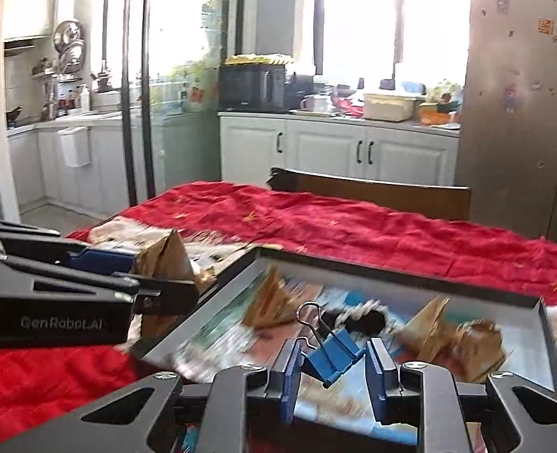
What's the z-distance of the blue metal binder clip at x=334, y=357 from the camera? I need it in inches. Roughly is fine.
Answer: Close to 5 in.
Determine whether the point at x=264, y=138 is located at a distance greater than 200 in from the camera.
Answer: No.
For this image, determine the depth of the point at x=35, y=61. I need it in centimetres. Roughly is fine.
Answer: About 330 cm.
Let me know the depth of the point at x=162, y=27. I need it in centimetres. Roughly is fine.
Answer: It's 191 cm away.
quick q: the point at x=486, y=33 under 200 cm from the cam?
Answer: Yes.
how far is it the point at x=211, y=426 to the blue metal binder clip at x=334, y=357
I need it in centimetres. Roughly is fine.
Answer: roughly 7 cm
